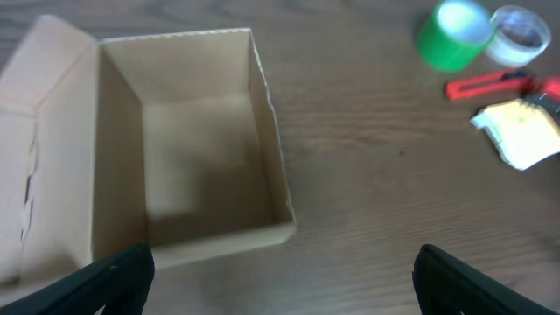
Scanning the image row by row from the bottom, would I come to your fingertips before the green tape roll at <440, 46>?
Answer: Yes.
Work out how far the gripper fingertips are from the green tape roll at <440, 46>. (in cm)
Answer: 40.2 cm.
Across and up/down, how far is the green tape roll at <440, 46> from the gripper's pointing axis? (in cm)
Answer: Right 21.4 cm, up 3.9 cm.
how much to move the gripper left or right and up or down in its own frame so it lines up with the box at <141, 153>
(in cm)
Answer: Left 15.2 cm, down 5.8 cm.
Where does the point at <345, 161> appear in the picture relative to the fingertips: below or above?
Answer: Above.
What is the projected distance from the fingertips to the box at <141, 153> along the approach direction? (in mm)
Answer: 204 mm.
